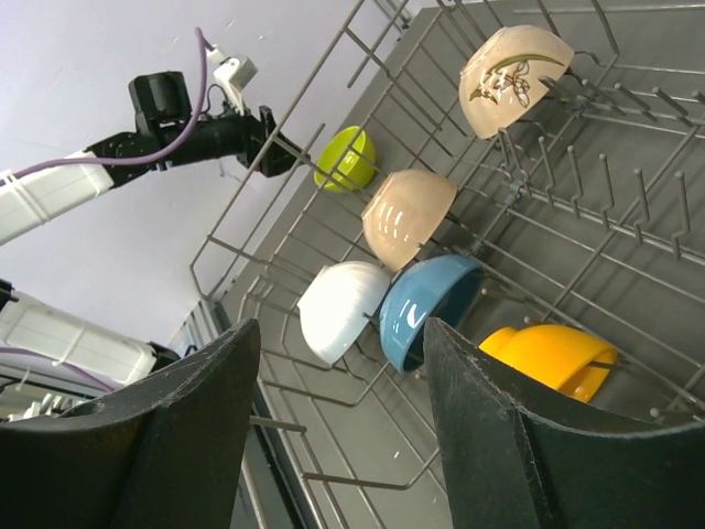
What's the range from the camera to the white bowl near (346, 292)?
42.8 cm
Which is nearer to us in this shot, the beige bowl near (500, 85) or the yellow-green bowl near (358, 171)?
the beige bowl
What width must the gripper clear to close on the white bowl near (346, 292)?
10.6 cm
Distance of the blue bowl near (438, 287) from the lens?
33.5 cm
